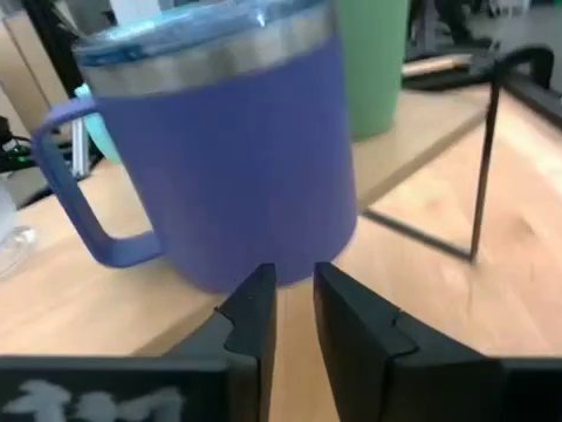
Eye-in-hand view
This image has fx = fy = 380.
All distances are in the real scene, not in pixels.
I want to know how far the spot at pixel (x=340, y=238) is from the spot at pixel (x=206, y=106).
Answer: 85 mm
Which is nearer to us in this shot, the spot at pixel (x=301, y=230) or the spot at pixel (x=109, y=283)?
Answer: the spot at pixel (x=301, y=230)
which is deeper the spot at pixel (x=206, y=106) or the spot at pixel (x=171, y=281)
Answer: the spot at pixel (x=171, y=281)
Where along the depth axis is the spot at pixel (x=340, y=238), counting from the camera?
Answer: 172 mm
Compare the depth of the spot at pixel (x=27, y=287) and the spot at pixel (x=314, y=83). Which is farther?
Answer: the spot at pixel (x=27, y=287)
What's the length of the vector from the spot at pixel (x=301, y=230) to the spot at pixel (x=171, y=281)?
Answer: 73 mm
